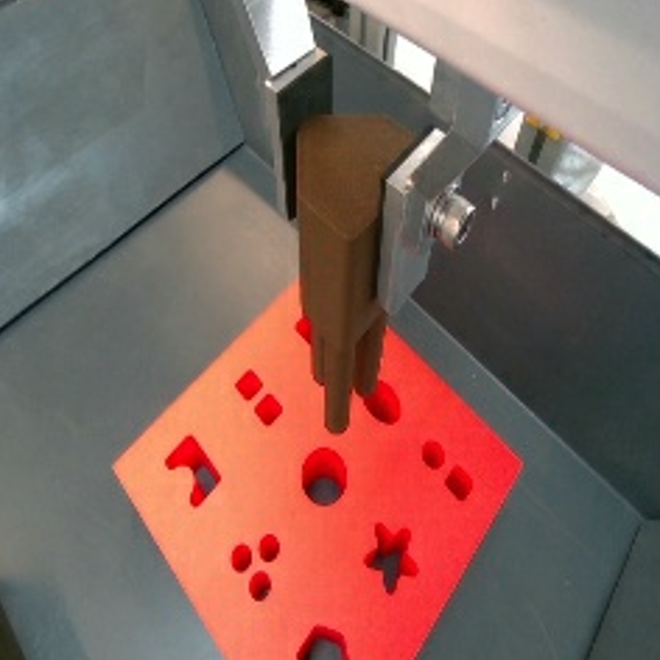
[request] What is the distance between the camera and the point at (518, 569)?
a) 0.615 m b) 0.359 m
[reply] b
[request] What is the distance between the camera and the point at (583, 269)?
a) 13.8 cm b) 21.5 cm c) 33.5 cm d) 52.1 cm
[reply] c
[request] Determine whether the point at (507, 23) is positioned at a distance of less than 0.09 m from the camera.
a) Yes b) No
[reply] a
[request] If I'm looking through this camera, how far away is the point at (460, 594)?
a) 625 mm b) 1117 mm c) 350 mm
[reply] c
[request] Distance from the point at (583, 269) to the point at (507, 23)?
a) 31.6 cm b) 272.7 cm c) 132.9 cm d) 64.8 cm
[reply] a
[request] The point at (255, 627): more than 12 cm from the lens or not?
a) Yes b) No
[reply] a
